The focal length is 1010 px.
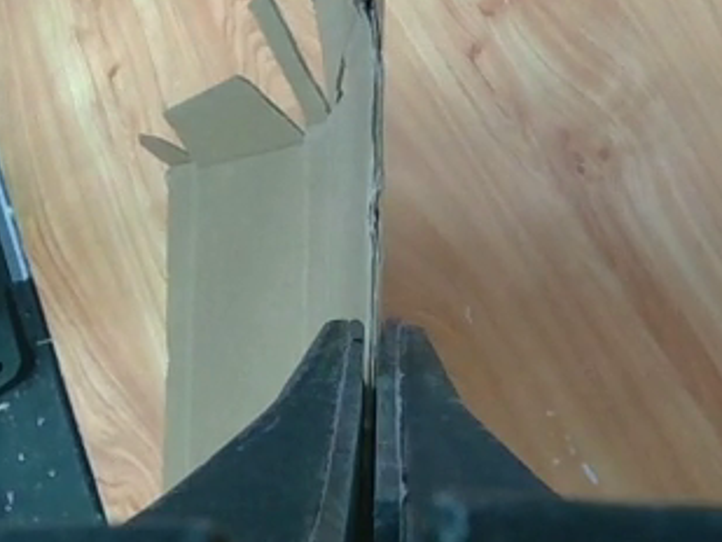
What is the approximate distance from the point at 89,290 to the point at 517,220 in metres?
0.23

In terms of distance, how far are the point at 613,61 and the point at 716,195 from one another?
0.07 metres

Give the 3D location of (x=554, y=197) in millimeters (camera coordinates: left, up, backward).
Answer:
(-79, 30, -407)

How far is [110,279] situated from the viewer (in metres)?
0.50

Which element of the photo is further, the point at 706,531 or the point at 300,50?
the point at 300,50

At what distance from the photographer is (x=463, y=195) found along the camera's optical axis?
42.6 centimetres

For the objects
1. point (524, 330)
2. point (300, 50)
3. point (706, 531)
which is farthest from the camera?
point (300, 50)

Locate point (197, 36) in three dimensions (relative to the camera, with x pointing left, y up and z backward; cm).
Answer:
(8.4, 12.2, -51.4)

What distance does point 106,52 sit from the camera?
1.778 ft

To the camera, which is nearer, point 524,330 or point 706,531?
point 706,531

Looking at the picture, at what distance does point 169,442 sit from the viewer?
0.46 metres

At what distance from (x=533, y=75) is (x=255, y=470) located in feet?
1.18

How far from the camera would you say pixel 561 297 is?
39.7 cm

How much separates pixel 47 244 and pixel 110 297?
56 millimetres

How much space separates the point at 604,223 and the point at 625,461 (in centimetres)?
9.2

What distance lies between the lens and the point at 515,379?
1.306 feet

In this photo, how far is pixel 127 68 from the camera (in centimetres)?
53.1

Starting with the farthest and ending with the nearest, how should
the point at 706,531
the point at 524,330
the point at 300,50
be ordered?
the point at 300,50, the point at 524,330, the point at 706,531

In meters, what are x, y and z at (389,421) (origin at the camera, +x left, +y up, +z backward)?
(-0.003, -0.015, -0.102)

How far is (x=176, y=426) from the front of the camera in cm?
45.7

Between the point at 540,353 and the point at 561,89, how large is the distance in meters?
0.11

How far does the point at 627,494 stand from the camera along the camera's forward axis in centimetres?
36.9
